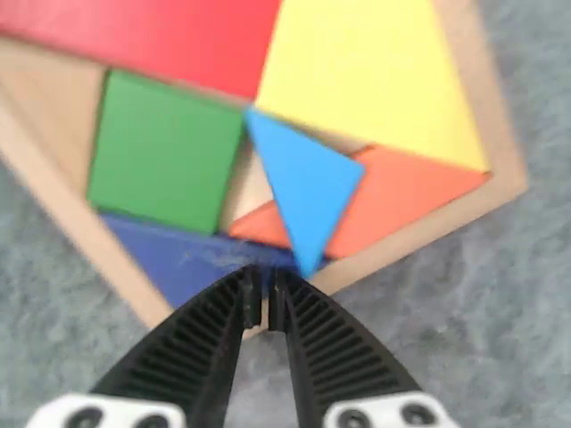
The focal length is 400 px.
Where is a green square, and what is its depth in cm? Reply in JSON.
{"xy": [161, 152], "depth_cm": 10.5}
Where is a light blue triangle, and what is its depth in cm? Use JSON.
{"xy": [303, 183], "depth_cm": 10.8}
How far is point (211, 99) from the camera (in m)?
0.103
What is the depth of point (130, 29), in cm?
9.5
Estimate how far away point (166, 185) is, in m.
0.109
